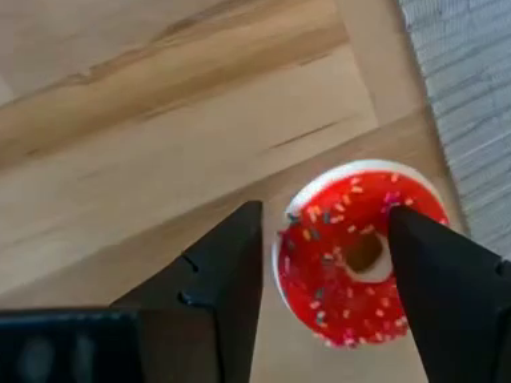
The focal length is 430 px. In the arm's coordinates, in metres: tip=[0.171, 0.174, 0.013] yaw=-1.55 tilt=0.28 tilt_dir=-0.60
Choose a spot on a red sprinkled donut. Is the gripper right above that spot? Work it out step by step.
Red sprinkled donut: pixel (350, 253)
Spot straight below the gripper: (333, 222)
Gap right in the picture ≈ 0.006 m
Gap up in the picture ≈ -0.010 m
Picture right, in the arm's axes = (cos(yaw), sin(yaw)) = (cos(-1.55), sin(-1.55)) = (0.021, -1.000)
Picture up, in the arm's axes = (-sin(yaw), cos(yaw)) = (1.000, 0.021)
Move = gap right × picture right + gap up × picture up = 0.006 × (0.021, -1.000) + (-0.010) × (1.000, 0.021) = (-0.010, -0.006) m
Goal = tip + move = (0.171, 0.174) + (-0.010, -0.006) = (0.161, 0.168) m
Distance to move = √((-0.010)² + (-0.006)²) = 0.012 m
Lined up (within 0.02 m)? 0.012 < 0.02, so yes
